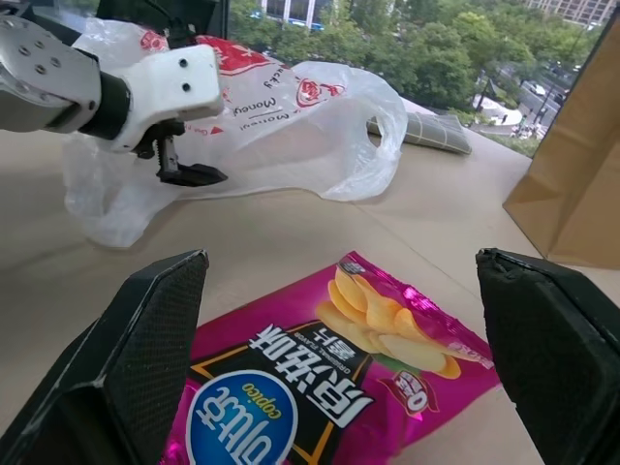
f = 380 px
Let me know whether pixel (573, 317) is farther from the camera than 5 in. Answer yes or no.
Answer: no
What distance separates pixel (263, 96) from the camera?
Answer: I'd say 14.7 in.
Let me know whether pixel (457, 152) is farther from the camera than 9 in. Answer yes or no.
Answer: yes
depth check: pixel (164, 234) vs pixel (331, 311), which is farther
Answer: Pixel (164, 234) lies farther out.
how far pixel (457, 152) from pixel (398, 446)
Answer: Looks like 18.9 in.
From this vantage point, how far off is pixel (71, 122)?
Answer: 9.0 in from the camera.
Between pixel (331, 311) and pixel (263, 96), what's the distance?
Answer: It's about 9.4 in.
Please compute the straight-line distance between pixel (71, 122) and pixel (573, 317).
Answer: I'd say 10.3 in.
